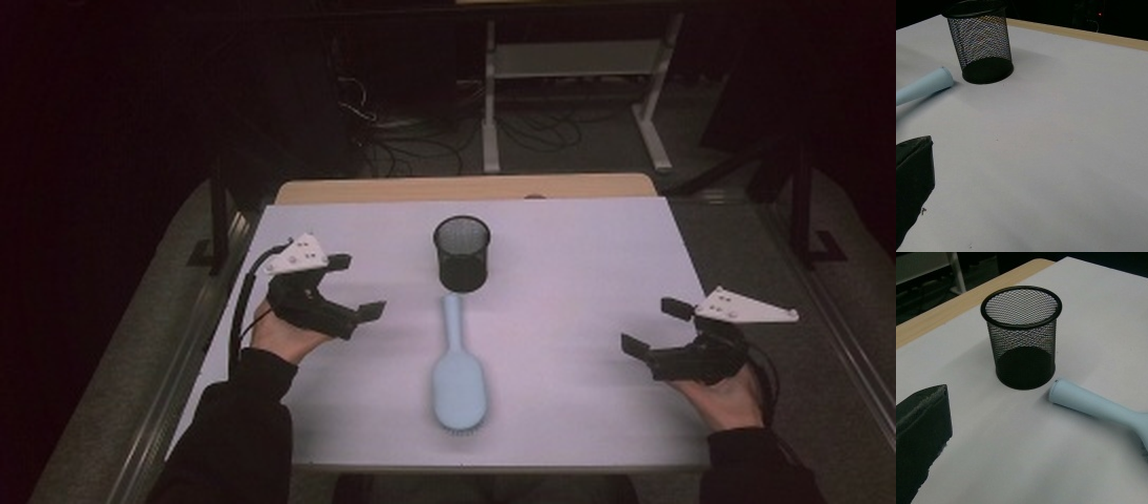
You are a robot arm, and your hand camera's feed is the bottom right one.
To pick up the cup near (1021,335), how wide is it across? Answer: Looks like 7.5 centimetres.
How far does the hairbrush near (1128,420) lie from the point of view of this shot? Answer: The hairbrush near (1128,420) sits about 23.4 centimetres away.
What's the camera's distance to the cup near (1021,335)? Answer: Roughly 23.2 centimetres from the viewpoint.
